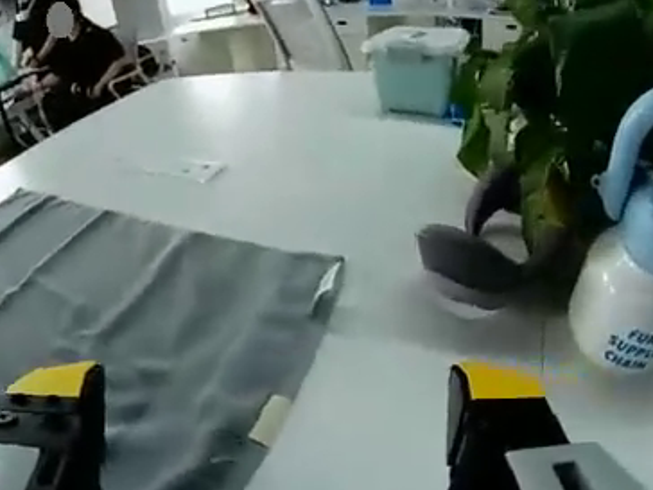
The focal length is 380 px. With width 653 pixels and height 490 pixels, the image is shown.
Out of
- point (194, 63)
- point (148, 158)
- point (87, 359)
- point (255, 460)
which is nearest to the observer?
point (255, 460)

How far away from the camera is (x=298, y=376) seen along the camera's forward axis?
10.85 inches

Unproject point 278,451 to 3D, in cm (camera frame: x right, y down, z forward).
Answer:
(-2.6, 14.0, 22.7)

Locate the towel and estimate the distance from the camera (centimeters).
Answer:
[137,329], 31.4 centimeters

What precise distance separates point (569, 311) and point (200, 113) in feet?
2.634

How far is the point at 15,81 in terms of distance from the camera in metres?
1.413

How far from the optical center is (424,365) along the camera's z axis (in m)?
0.273

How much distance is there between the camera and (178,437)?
233 millimetres

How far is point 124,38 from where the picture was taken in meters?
1.866

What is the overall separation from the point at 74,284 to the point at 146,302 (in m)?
0.110

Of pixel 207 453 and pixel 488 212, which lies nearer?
pixel 207 453

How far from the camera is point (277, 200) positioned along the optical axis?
1.544ft

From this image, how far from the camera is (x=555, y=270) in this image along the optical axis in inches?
10.33

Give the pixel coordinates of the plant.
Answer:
(621, 51)

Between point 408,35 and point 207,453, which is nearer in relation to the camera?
point 207,453

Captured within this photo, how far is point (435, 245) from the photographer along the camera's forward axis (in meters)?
0.275

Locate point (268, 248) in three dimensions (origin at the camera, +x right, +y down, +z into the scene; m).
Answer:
(-0.061, 0.004, 0.397)

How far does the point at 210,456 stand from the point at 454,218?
33.6cm

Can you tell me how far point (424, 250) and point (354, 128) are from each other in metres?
0.395
